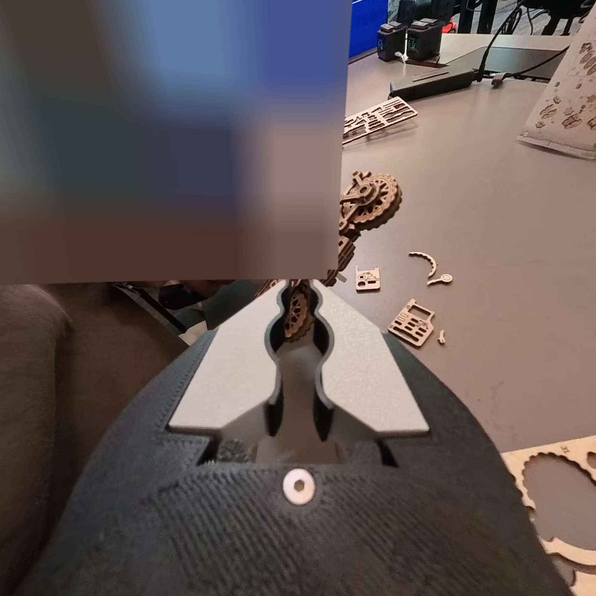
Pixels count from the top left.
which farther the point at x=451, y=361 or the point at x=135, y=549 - the point at x=451, y=361
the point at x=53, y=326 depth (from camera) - 20 cm
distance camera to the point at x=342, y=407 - 7 cm
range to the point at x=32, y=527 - 12 cm
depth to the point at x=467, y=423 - 6 cm
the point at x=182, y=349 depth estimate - 26 cm
